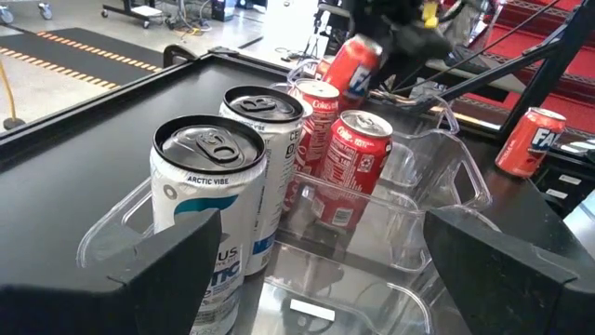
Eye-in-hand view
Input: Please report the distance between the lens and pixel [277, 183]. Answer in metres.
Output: 0.213 metres
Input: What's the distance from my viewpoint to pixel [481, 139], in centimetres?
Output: 71.3 centimetres
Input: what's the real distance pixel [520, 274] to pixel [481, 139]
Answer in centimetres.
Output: 75.7 centimetres
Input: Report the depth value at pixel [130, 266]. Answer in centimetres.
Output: 6.4 centimetres
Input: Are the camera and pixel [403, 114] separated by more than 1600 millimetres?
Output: nope
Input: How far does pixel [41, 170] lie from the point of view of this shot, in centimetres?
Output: 32.9 centimetres
